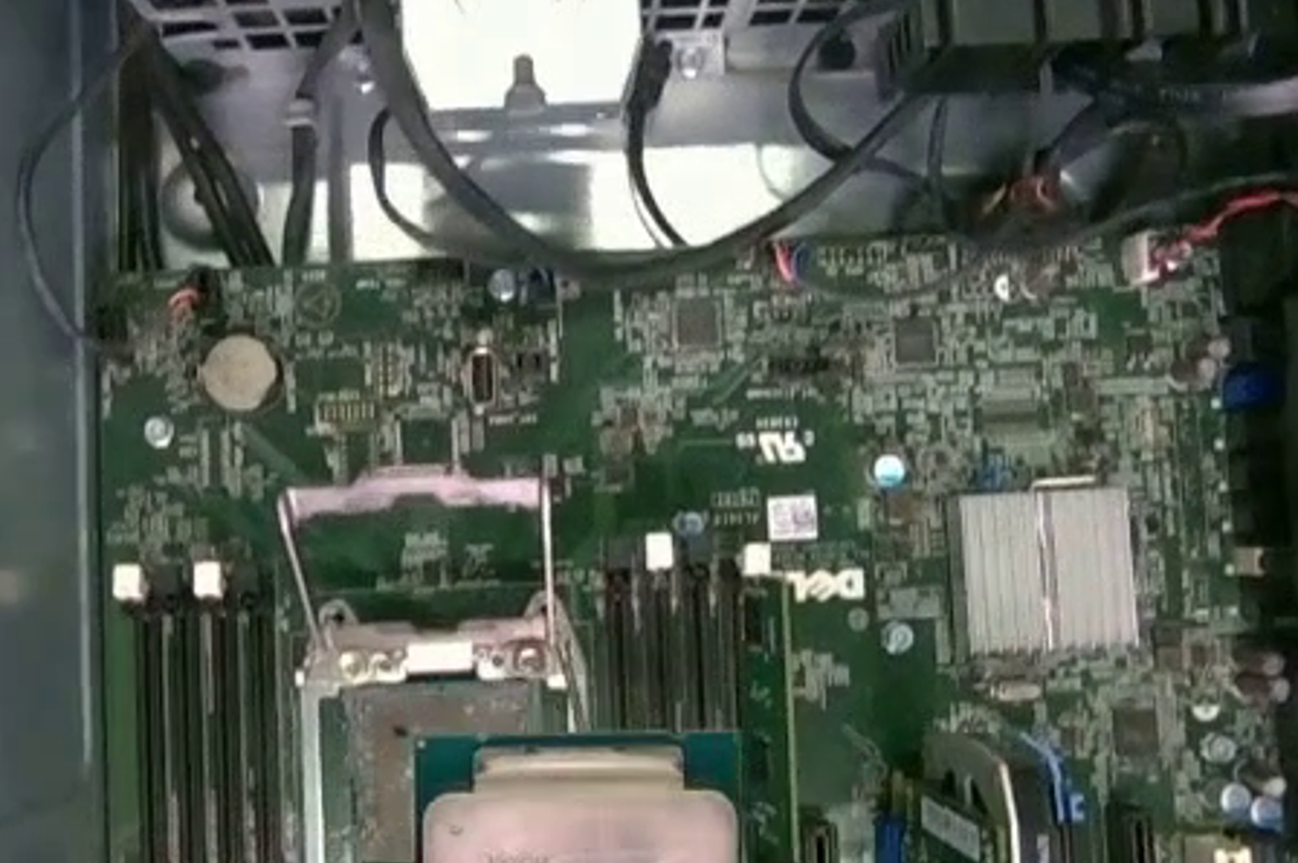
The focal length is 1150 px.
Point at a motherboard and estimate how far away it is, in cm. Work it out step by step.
Location: (870, 511)
Edges: (105, 667), (1282, 667)
Size in pixels = 1282 − 105 = 1177 px
True size ≈ 30.5 cm
Depth = focal length × true size ÷ size in pixels = 1150 × 30.5 ÷ 1177 = 29.8 cm
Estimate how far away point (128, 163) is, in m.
0.33
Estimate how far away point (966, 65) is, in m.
0.25
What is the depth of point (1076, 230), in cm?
30.1
